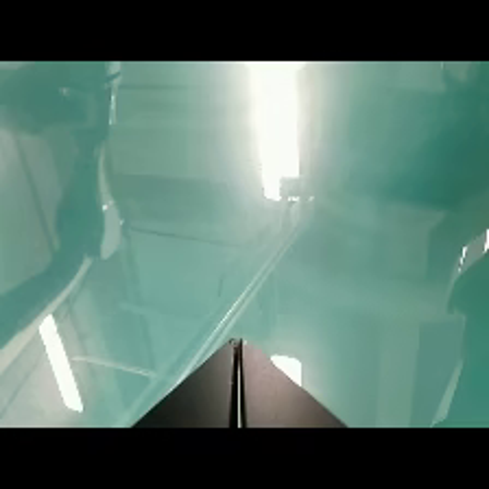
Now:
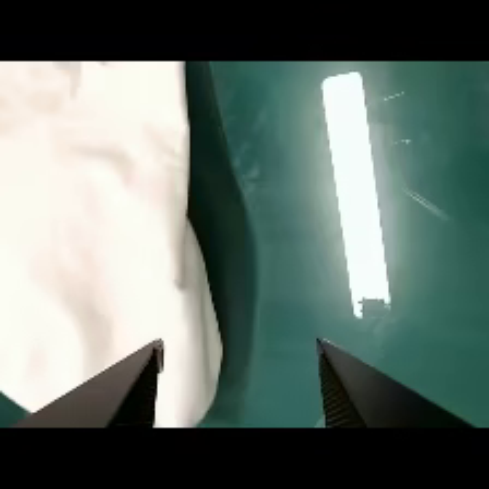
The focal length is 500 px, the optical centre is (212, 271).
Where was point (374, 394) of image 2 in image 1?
on the gripper
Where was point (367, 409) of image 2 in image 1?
on the gripper
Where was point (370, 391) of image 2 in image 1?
on the gripper
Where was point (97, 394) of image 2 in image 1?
on the gripper
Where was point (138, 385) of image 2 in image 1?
on the gripper
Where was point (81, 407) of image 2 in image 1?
on the gripper
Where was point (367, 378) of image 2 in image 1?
on the gripper
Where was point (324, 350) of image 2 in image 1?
on the gripper
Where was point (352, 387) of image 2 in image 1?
on the gripper
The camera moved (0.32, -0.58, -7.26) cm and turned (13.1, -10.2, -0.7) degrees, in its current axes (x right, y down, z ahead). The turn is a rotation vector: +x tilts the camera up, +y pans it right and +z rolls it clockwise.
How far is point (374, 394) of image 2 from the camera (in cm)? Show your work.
Same point in image 1: it moves with the camera, so can't triangulate
Depth ≈ 14.3 cm
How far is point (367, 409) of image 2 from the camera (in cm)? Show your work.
Same point in image 1: it moves with the camera, so can't triangulate
Depth ≈ 14.0 cm
